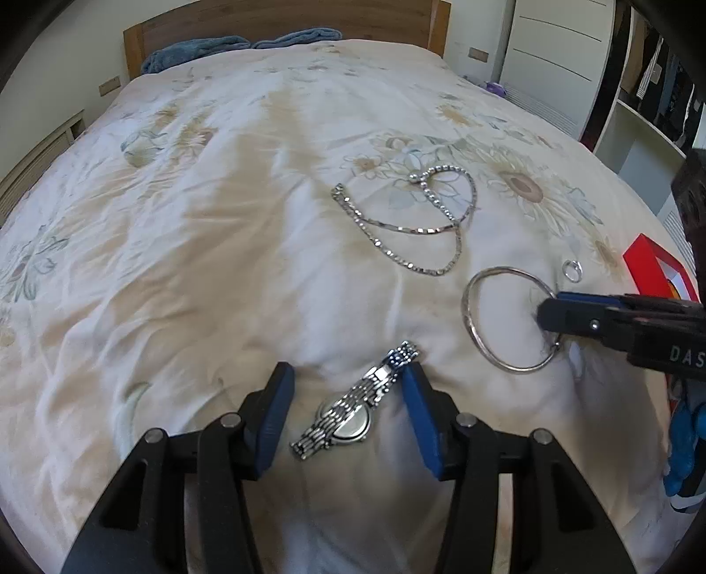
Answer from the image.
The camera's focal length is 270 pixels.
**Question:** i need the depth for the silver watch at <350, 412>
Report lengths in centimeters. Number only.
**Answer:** 10.2

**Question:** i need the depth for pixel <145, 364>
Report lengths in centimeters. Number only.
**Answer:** 8.9

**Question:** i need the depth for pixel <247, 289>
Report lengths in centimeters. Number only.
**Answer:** 12.9

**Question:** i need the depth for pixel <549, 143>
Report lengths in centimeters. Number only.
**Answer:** 34.2

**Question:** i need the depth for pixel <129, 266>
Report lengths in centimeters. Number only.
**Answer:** 10.4

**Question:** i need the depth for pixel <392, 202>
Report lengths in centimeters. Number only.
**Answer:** 17.7

